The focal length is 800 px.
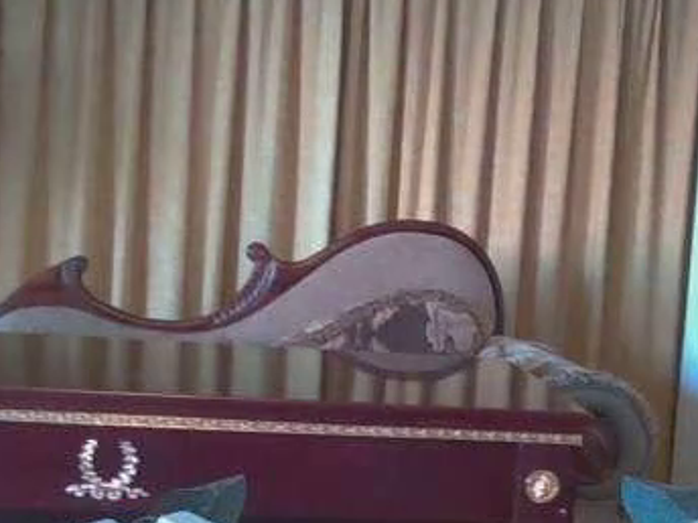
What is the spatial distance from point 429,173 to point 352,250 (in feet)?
2.407

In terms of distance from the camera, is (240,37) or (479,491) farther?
(240,37)

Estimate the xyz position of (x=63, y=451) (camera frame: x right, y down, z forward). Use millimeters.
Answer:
(-340, 228, 959)

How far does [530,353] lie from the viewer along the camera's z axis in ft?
7.108

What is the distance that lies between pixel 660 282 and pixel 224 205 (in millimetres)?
1798

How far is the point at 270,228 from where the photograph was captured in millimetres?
3086

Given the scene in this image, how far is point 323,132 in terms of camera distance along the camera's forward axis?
306.1 cm

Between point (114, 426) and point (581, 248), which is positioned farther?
point (581, 248)

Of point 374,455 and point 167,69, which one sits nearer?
point 374,455

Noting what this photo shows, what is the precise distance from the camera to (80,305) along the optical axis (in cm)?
252.4

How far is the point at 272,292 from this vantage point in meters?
2.591

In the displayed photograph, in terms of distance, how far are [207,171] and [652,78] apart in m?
1.823

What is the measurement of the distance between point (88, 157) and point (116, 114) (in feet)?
0.629

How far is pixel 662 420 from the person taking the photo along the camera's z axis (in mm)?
3169

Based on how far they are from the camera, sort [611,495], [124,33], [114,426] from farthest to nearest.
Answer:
[124,33], [611,495], [114,426]

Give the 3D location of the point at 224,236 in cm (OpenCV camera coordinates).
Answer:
(-47.4, -9.3, 310.2)

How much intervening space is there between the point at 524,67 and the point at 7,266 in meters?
2.138

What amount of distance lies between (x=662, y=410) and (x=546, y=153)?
1169 mm

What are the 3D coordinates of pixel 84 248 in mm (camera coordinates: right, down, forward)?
(-989, -45, 3054)

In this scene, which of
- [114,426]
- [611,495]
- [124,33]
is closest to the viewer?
[114,426]

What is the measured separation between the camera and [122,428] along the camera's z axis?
3.146 ft

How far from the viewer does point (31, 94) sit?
119.83 inches

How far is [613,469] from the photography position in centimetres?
174.0
